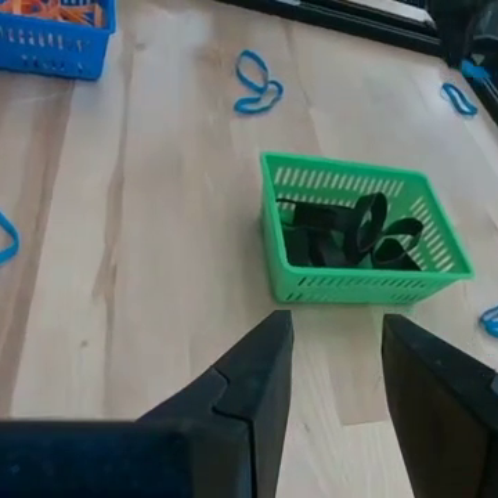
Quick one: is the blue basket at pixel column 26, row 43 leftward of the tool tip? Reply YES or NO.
YES.
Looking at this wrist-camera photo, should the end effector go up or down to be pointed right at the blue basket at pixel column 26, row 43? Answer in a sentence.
In the wrist camera image, pointing straight at the blue basket at pixel column 26, row 43 requires the gripper to move up.
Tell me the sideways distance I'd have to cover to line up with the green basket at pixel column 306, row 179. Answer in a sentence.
Relative to the jaws, the side-to-side position of the green basket at pixel column 306, row 179 is 0.5 cm left.
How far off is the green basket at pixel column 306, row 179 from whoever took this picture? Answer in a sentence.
In camera coordinates, the green basket at pixel column 306, row 179 has a depth of 36.3 cm.
